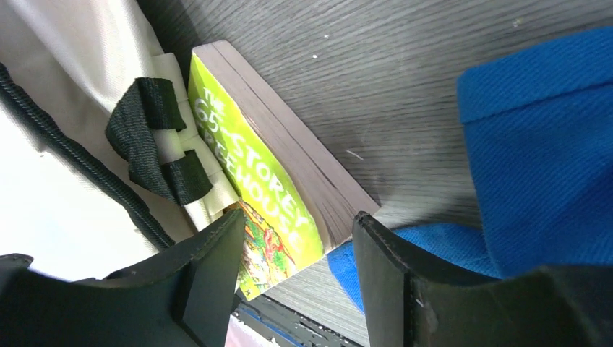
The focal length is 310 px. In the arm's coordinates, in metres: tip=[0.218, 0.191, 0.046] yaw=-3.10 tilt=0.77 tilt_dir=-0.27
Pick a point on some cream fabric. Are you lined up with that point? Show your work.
Cream fabric: at (79, 46)
Going straight down, the gripper lands at: (304, 209)
Offset right in the image ≈ -0.115 m
Offset up in the image ≈ 0.063 m
Image right, in the arm's axes = (cos(yaw), sin(yaw)) = (cos(-3.10), sin(-3.10)) = (-0.999, -0.042)
Image up, in the arm's axes = (-sin(yaw), cos(yaw)) = (0.042, -0.999)
Move = offset right × image right + offset up × image up = -0.115 × (-0.999, -0.042) + 0.063 × (0.042, -0.999) = (0.118, -0.058) m
Goal = tip + move = (0.218, 0.191) + (0.118, -0.058) = (0.336, 0.133) m
Length of the move = √(0.118² + (-0.058)²) = 0.131 m
Lined up (within 0.02 m)? 0.131 ≥ 0.02, so no
